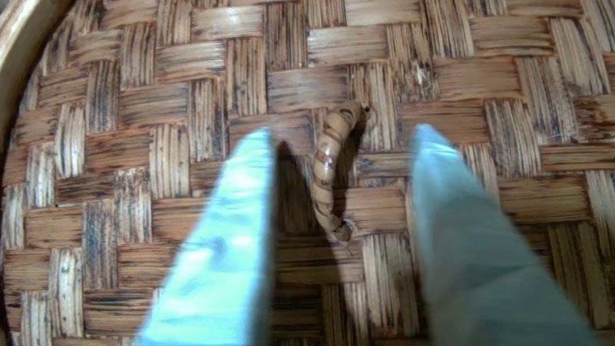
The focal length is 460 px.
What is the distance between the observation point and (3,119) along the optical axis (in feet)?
0.53

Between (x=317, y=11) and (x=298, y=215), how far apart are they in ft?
0.23

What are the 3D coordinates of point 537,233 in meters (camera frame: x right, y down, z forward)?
(0.066, 0.017, 0.132)

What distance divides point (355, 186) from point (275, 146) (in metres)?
0.03

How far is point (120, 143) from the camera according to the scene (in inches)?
6.02

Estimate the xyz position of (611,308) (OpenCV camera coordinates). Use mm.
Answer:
(84, 37, 128)

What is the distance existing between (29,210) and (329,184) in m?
0.11

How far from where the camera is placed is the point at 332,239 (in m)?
0.14

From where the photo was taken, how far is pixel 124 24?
0.17 meters

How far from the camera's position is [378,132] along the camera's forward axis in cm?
14.0

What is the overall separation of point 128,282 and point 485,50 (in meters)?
0.14

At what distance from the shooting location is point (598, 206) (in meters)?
0.13

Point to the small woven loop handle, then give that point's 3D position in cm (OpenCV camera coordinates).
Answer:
(324, 171), at (0.5, 0.0, 13.2)

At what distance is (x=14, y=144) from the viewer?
162mm

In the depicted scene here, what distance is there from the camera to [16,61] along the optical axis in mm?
159
